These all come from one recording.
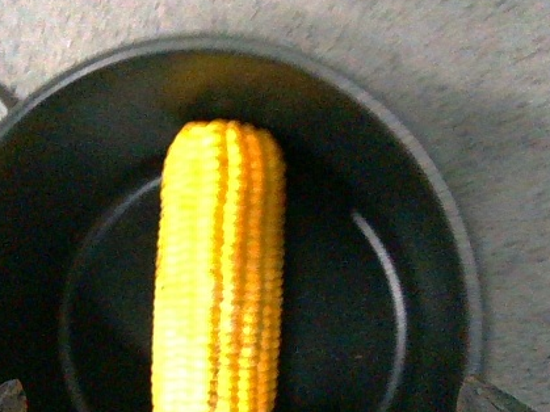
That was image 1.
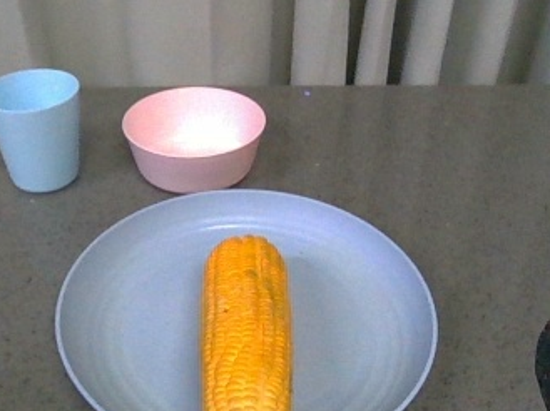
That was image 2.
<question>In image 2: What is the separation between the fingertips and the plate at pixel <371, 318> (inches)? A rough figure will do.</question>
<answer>13 in</answer>
